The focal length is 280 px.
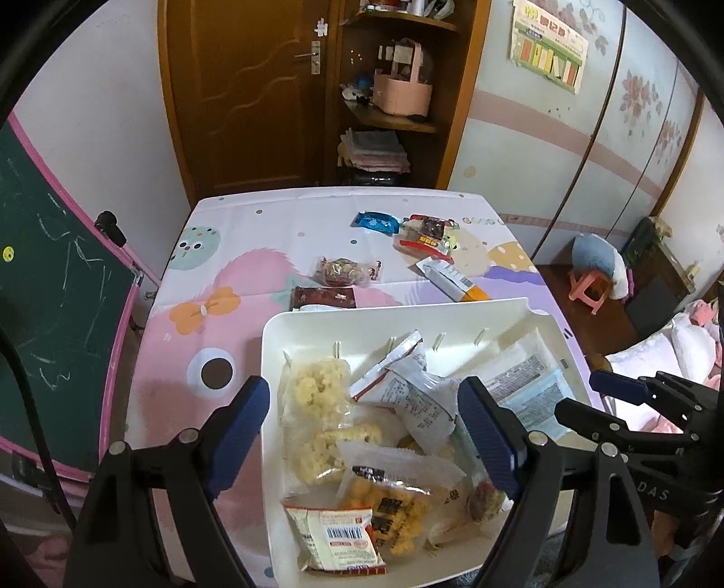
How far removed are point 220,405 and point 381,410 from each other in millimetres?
177

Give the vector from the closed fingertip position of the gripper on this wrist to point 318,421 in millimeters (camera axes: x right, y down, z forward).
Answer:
(-38, 70, 106)

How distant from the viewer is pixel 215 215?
18.55 inches

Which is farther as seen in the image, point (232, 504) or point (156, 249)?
point (156, 249)

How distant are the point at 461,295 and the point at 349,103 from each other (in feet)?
3.473

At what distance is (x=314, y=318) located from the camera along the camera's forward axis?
0.255 m

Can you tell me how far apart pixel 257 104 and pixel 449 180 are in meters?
1.028

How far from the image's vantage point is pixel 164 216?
1106 mm

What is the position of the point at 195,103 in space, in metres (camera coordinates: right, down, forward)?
(-0.847, -1.046, 0.955)

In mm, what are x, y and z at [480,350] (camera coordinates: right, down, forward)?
(156, 57, 336)

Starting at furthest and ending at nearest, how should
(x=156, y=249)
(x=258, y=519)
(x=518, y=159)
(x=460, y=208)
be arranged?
(x=156, y=249), (x=518, y=159), (x=460, y=208), (x=258, y=519)

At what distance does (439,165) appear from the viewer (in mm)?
894

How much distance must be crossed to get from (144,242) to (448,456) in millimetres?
1338

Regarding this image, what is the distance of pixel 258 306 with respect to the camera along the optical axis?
0.353 meters

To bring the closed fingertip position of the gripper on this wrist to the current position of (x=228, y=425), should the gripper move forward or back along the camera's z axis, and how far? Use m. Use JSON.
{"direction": "back", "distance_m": 0.052}

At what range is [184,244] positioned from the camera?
42.0cm

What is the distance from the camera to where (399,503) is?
0.175 metres

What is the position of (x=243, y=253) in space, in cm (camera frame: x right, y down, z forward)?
(-18.6, -8.4, 41.2)

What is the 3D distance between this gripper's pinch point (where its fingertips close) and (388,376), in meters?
0.132

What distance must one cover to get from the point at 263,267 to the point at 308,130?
48.79 inches

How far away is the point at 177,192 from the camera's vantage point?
1.226 m

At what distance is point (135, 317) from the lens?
0.742m

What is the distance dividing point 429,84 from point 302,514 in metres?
1.183

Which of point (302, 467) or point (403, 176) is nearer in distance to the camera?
point (302, 467)

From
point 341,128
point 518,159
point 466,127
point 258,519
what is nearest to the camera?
point 258,519

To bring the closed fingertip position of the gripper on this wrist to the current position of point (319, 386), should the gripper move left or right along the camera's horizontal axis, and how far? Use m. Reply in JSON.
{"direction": "left", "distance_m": 0.038}
